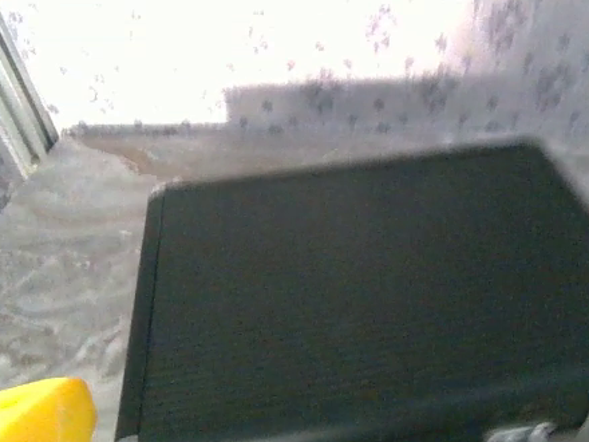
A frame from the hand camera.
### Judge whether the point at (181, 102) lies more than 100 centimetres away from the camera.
No.

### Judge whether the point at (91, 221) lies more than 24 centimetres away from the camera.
Yes.

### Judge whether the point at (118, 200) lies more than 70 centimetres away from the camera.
No.

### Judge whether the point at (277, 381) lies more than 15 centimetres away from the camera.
Yes.

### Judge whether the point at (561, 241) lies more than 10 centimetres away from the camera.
Yes.

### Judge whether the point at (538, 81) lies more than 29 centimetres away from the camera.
Yes.

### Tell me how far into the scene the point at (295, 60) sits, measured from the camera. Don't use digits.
Fifty-two centimetres.

